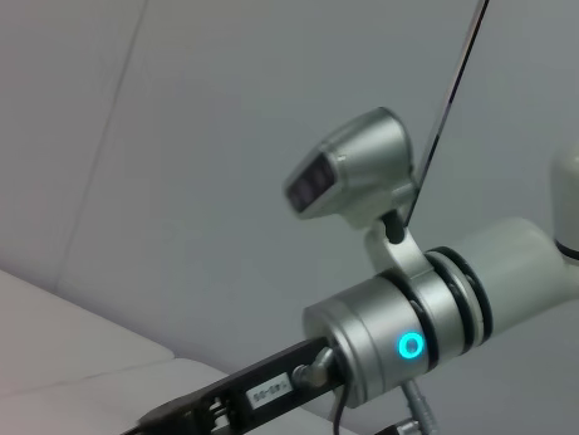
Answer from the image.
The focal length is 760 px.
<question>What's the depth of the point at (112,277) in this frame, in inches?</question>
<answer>36.0 in.</answer>
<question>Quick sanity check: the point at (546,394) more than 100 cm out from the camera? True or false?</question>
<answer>False.</answer>
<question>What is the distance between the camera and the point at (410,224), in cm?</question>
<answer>78.1 cm.</answer>
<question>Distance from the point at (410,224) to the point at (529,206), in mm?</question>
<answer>118 mm.</answer>
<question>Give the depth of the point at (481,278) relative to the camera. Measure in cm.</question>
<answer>42.4 cm.</answer>
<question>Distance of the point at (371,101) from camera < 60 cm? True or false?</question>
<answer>False.</answer>
